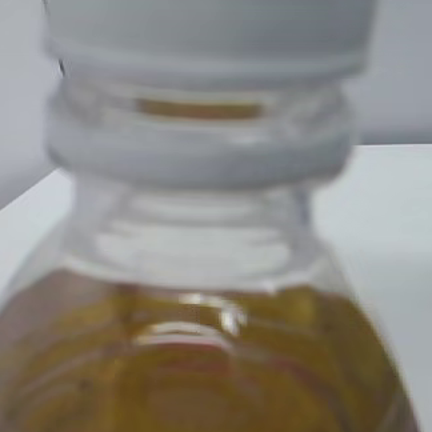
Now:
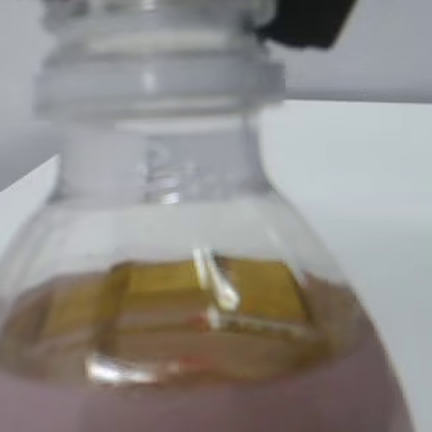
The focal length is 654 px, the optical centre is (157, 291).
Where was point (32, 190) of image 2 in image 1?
out of view
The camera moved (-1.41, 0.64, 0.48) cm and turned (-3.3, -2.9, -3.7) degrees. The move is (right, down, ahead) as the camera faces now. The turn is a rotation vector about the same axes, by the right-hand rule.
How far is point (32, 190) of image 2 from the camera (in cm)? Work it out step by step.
In image 1: out of view, so can't triangulate
Estimated depth ~ 58.9 cm
